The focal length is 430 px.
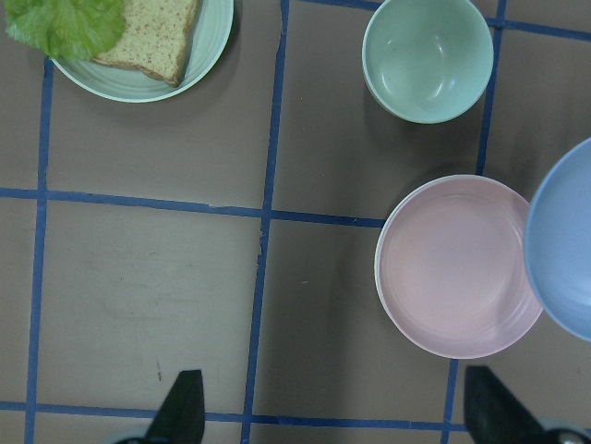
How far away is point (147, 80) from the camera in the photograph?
456mm

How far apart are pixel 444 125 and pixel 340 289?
0.23 metres

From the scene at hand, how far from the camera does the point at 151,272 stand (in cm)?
48.1

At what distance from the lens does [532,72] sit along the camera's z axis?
0.50 meters

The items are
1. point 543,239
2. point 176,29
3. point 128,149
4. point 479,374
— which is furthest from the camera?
point 128,149

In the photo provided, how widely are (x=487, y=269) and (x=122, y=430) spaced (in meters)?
0.46

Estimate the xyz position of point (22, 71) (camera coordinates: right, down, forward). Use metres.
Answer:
(-0.293, -0.162, 0.454)

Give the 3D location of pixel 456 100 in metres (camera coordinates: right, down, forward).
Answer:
(0.170, -0.132, 0.460)

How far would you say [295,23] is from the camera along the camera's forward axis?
473 millimetres

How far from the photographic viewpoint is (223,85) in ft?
1.55

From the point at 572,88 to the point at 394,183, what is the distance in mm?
242

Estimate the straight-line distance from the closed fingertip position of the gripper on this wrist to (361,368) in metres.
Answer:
0.37

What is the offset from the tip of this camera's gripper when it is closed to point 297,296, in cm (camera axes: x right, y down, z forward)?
(-1.3, 2.7, 33.8)

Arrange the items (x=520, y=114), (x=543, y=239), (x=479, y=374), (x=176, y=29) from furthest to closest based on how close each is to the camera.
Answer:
(x=520, y=114) → (x=176, y=29) → (x=543, y=239) → (x=479, y=374)

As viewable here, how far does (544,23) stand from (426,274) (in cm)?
32.3

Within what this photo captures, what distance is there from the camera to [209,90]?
1.546ft

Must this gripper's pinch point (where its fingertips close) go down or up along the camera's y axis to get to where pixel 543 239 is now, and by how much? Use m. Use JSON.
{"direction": "up", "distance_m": 0.043}

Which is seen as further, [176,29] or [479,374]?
[176,29]

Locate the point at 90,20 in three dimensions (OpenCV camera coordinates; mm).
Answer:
(-203, -199, 419)

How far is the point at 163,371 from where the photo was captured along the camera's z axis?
1.611 feet

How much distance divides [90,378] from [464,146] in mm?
505

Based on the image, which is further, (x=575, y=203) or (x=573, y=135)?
(x=573, y=135)

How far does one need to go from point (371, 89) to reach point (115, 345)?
396 mm

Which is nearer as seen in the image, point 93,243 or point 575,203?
point 575,203

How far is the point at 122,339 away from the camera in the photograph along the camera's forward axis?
0.48m

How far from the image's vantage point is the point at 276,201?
0.49 meters

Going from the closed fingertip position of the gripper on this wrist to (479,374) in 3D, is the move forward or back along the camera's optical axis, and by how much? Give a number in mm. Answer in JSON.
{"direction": "back", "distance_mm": 24}
